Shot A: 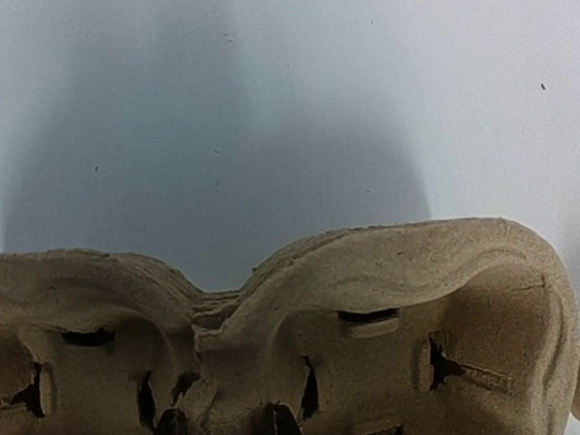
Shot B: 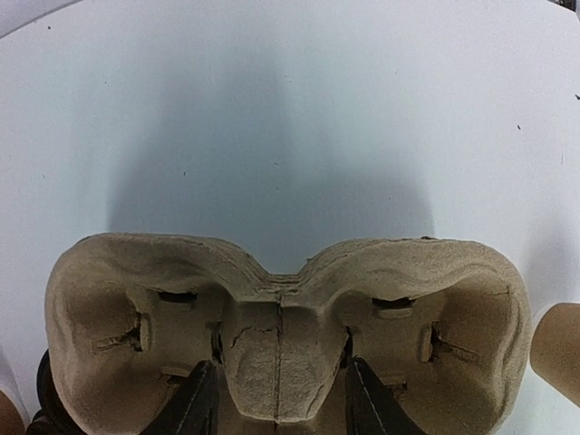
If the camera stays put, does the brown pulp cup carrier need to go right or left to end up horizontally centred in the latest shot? Right.
